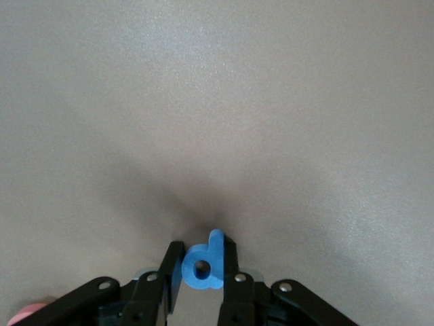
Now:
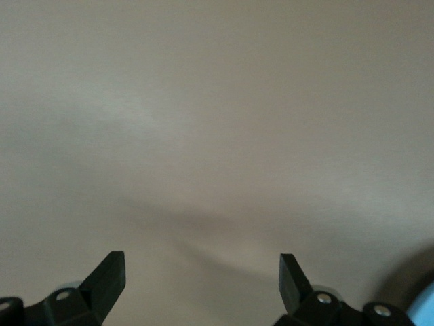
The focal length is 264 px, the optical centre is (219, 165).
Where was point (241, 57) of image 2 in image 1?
out of view
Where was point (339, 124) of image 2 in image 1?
out of view
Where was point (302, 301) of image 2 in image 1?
on the gripper
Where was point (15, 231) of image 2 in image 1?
[327, 216]
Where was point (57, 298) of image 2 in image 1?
on the gripper
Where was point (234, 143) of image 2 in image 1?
out of view
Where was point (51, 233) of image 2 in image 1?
[374, 238]
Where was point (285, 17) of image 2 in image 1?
out of view
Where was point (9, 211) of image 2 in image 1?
[331, 186]
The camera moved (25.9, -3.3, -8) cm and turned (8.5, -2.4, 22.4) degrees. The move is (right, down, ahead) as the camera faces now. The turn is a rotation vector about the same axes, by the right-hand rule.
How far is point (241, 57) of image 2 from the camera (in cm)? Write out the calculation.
In image 1: out of view, so can't triangulate
Estimated depth ≈ 22.4 cm
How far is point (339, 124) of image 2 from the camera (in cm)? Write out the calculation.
In image 1: out of view, so can't triangulate
Estimated depth ≈ 22.1 cm
